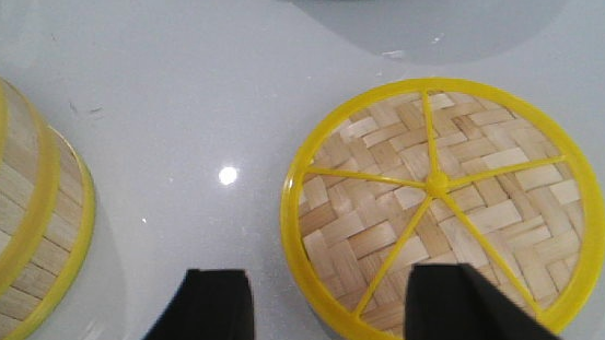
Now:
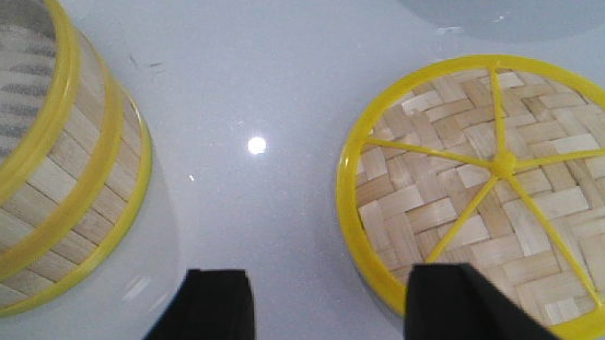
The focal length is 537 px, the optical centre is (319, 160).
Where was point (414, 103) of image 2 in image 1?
[351, 130]
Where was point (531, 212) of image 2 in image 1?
[466, 229]
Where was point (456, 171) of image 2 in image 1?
[394, 194]
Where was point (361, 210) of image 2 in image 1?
[305, 240]
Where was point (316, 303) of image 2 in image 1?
[267, 337]
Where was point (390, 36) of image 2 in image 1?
[327, 66]
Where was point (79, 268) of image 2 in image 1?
[24, 324]
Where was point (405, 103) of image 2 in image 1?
[343, 130]
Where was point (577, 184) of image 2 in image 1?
[508, 197]
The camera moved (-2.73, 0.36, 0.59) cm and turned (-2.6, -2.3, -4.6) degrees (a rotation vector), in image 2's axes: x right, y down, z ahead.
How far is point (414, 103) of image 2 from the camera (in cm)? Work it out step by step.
In image 1: (351, 130)
Lens distortion: small
Without the rotation = (351, 130) rotated by (2.6, 2.3, 4.6) degrees = (376, 109)
Shift in x = 376 - 414 = -38 px
Pixels from centre = 376 - 319 = 57 px
Depth = (focal length * move right - pixels from centre * move ahead) / shift = (537 * (-2.73) - 57 * 0.59) / (-38) = (-1466.01 - 33.63) / (-38) = -1499.64 / (-38) = 39.5 cm
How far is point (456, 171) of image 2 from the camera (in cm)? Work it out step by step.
In image 1: (394, 194)
Lens distortion: small
Without the rotation = (394, 194) rotated by (2.6, 2.3, 4.6) degrees = (414, 177)
Shift in x = 414 - 456 = -42 px
Pixels from centre = 414 - 319 = 95 px
Depth = (focal length * move right - pixels from centre * move ahead) / shift = (537 * (-2.73) - 95 * 0.59) / (-42) = (-1466.01 - 56.05) / (-42) = -1522.06 / (-42) = 36.2 cm
